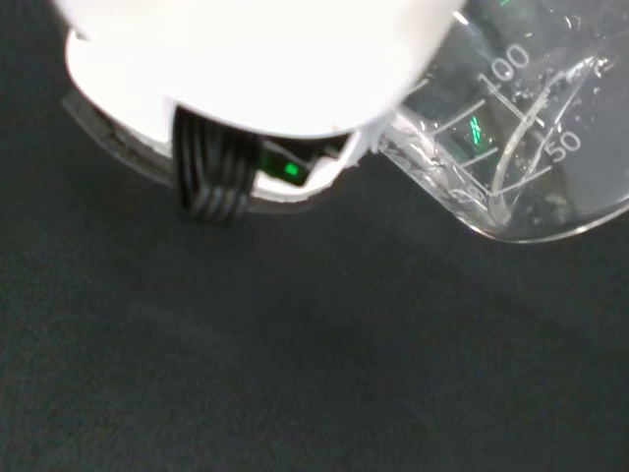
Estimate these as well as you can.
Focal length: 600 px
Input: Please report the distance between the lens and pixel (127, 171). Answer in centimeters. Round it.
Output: 23
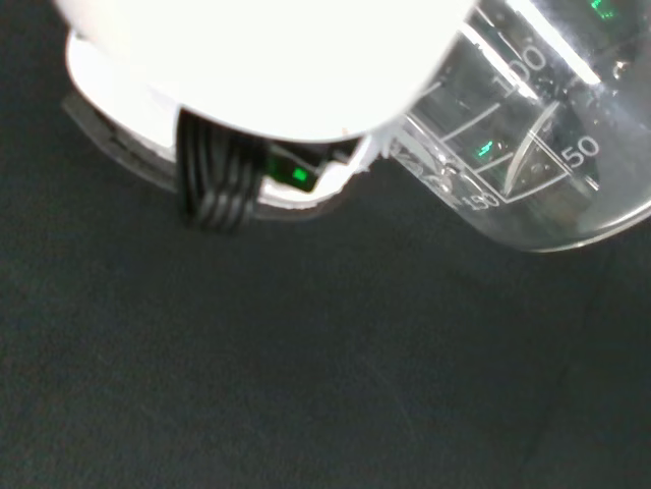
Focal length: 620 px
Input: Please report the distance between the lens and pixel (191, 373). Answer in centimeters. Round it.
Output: 25
